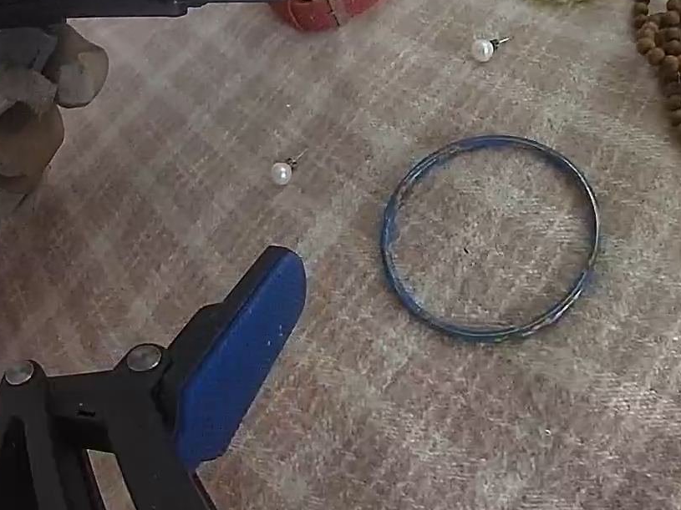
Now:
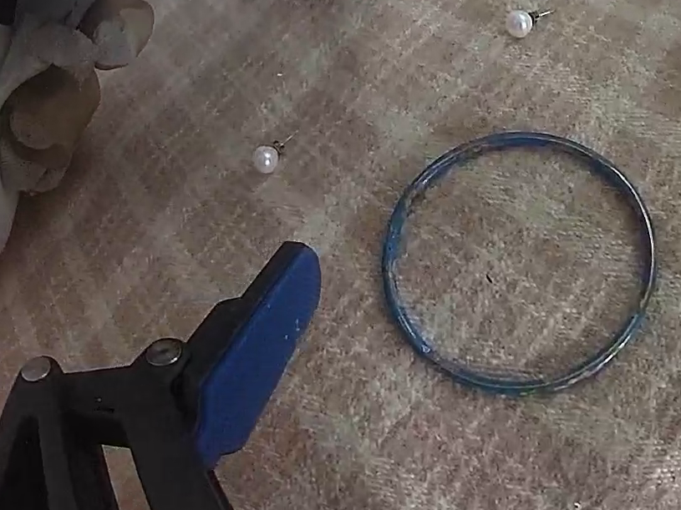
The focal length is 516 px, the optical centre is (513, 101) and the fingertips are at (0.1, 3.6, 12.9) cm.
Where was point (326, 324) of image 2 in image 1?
[337, 298]
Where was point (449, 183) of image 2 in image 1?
[431, 180]
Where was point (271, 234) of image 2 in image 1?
[289, 232]
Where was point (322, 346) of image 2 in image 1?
[335, 316]
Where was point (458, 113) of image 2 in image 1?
[436, 124]
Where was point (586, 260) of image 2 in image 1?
[544, 231]
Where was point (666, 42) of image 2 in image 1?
[606, 55]
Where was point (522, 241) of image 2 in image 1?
[491, 220]
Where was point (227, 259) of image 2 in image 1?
[253, 255]
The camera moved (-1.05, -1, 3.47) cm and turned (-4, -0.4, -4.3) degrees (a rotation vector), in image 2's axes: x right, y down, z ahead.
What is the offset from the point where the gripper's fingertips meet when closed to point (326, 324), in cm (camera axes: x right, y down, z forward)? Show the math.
In image 1: (337, 298)
Lens distortion: significant, but it mostly cancels in the depth
With the camera's turn undone = (337, 298) rotated by (4, 0.4, 4.3) degrees = (332, 244)
Shift in y = 244 - 324 = -80 px
Pixels from centre = 244 - 101 = 143 px
Depth = (focal length * move down - pixels from centre * move ahead) / shift = (516 * (-1) - 143 * 3.47) / (-80) = (-516 - 496.21) / (-80) = -1012.21 / (-80) = 12.7 cm
Right of the camera: about -5.2 cm
Down from the camera: about 6.1 cm
Offset = (right, down, depth) - fingertips = (-5.2, 6.1, 12.7) - (0.1, 3.6, 12.9) = (-5.3, 2.5, -0.2) cm
Would closing now pinch that exact spot? no
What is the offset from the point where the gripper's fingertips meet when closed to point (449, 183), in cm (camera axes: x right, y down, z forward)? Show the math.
In image 1: (431, 180)
Lens distortion: small
With the camera's turn undone = (431, 180) rotated by (4, 0.4, 4.3) degrees = (431, 137)
Shift in y = 137 - 183 = -46 px
Pixels from centre = 137 - 101 = 36 px
Depth = (focal length * move down - pixels from centre * move ahead) / shift = (516 * (-1) - 36 * 3.47) / (-46) = (-516 - 124.92) / (-46) = -640.92 / (-46) = 13.9 cm
Right of the camera = (x - centre x) * depth / focal length = (449 - 513) * 13.9 / 516 = -1.7 cm
Down from the camera = (y - centre y) * depth / focal length = (183 - 101) * 13.9 / 516 = 2.2 cm
Offset = (right, down, depth) - fingertips = (-1.7, 2.2, 13.9) - (0.1, 3.6, 12.9) = (-1.8, -1.4, 1.0) cm
Would closing now pinch that exact spot? maybe
